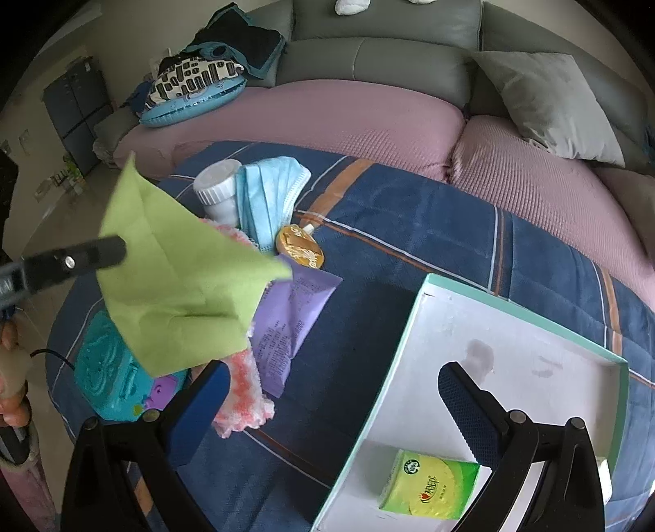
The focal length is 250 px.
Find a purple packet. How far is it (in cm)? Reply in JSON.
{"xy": [290, 307], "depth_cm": 18.3}
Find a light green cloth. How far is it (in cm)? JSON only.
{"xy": [217, 274], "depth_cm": 14.0}
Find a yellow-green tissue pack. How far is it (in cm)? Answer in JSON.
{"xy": [428, 486], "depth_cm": 11.9}
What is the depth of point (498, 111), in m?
0.51
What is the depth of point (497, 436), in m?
0.06
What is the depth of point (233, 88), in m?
0.66
